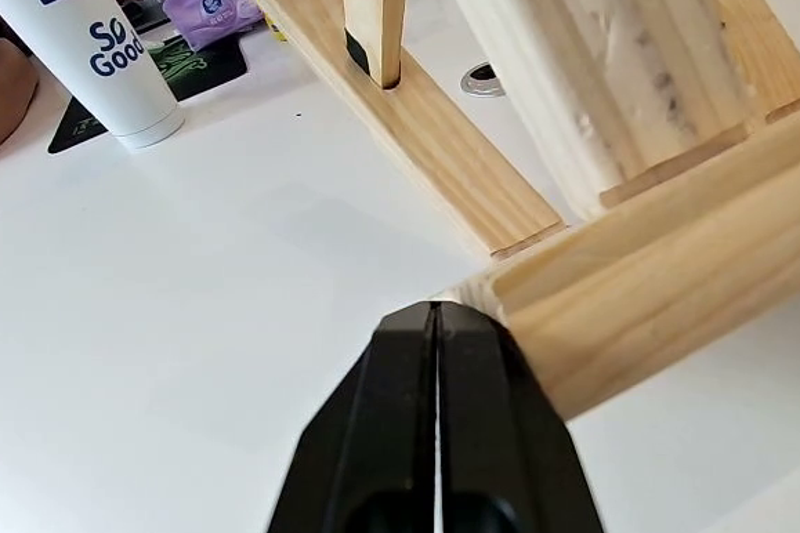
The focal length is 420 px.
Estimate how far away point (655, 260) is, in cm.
8.5
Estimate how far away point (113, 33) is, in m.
0.362
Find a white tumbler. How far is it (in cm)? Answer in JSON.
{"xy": [83, 40], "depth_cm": 34.8}
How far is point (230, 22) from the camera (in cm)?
56.4
